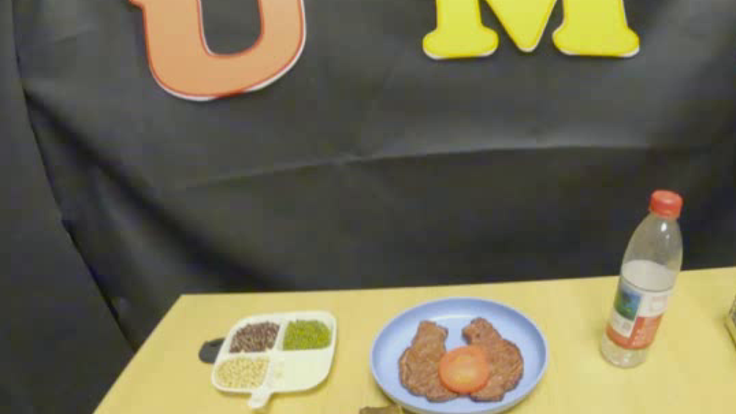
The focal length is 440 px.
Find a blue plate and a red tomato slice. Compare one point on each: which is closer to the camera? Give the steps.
Blue plate: pixel (453, 313), depth ≈ 58.7 cm
Red tomato slice: pixel (465, 368), depth ≈ 47.4 cm
Comparison: 47.4 < 58.7
Closer to the camera: red tomato slice
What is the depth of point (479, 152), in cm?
68.1
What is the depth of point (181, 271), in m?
0.802
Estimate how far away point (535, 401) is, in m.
0.449
